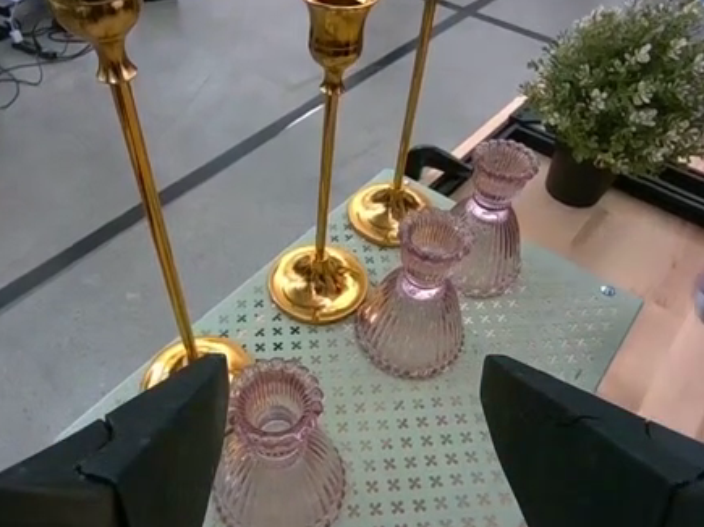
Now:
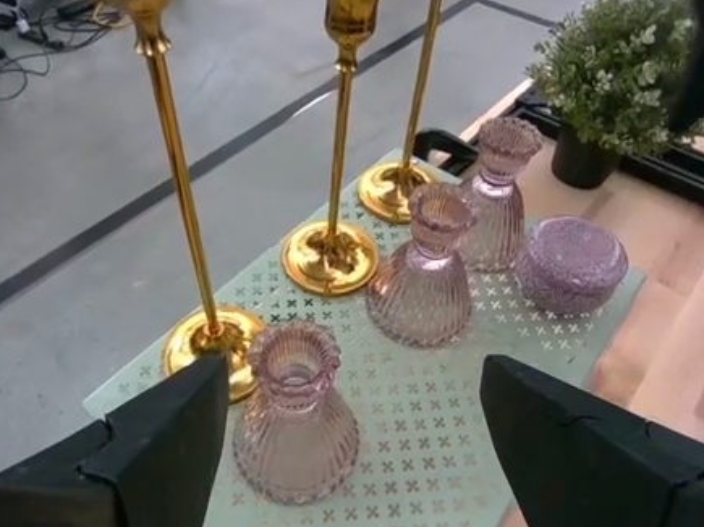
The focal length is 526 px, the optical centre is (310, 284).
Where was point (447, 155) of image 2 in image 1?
[440, 173]
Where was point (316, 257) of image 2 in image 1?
[303, 284]
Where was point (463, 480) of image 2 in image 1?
[456, 524]
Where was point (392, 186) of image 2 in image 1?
[383, 209]
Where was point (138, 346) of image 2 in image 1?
[127, 362]
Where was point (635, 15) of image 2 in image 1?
[629, 33]
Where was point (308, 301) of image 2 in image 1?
[294, 329]
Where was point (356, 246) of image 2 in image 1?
[345, 271]
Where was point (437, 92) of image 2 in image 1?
[429, 110]
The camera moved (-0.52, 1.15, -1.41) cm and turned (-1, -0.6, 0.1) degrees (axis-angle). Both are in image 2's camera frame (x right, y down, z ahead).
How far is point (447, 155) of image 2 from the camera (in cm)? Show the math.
Match in image 1: (440, 173)
Lens distortion: small
With the camera's turn undone = (440, 173) rotated by (1, 0.6, -0.1) degrees = (446, 163)
Shift in y = 163 - 155 = 8 px, too small to triangulate
Depth by eye ≈ 63.7 cm
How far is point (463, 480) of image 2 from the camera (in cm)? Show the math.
Match in image 1: (456, 524)
Lens distortion: small
With the camera's turn undone = (456, 524) rotated by (1, 0.6, -0.1) degrees = (461, 513)
Shift in y = 513 - 480 = 33 px
Pixels from centre = 513 - 284 = 229 px
Depth = (focal length · move down - pixels from centre · move ahead) / shift = (526 · 1.15 - 229 · (-1.41)) / 33 = (604.9 - (-322.89)) / 33 = 927.79 / 33 = 28.1 cm
